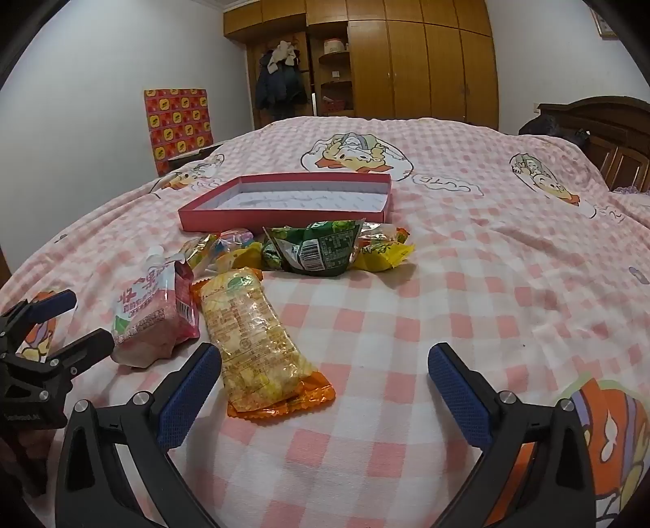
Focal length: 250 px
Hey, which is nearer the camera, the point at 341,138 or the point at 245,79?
That would be the point at 341,138.

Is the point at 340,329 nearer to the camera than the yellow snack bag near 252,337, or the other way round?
The yellow snack bag near 252,337 is closer.

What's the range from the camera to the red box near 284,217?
0.262 metres, roughly.

